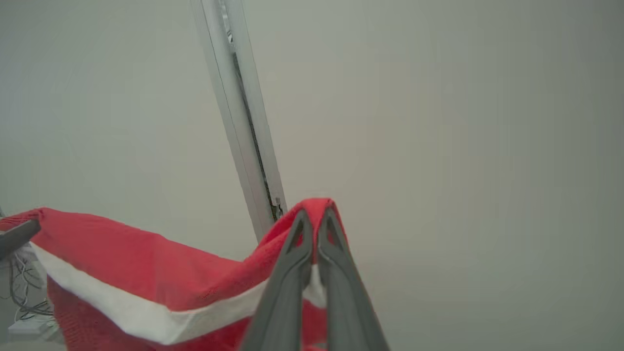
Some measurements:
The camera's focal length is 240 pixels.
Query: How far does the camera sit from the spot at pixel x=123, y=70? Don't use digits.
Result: Three hundred eighty millimetres
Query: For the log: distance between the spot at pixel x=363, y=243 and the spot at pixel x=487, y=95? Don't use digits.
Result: Two hundred thirty-seven millimetres
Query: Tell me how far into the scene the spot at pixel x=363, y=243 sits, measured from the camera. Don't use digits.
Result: Three hundred forty-eight millimetres
